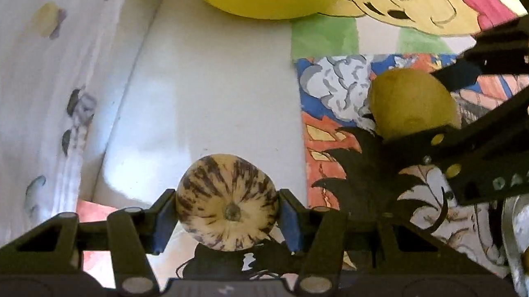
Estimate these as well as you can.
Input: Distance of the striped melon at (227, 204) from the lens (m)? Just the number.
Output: 0.125
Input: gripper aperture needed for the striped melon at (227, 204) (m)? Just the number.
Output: 0.045
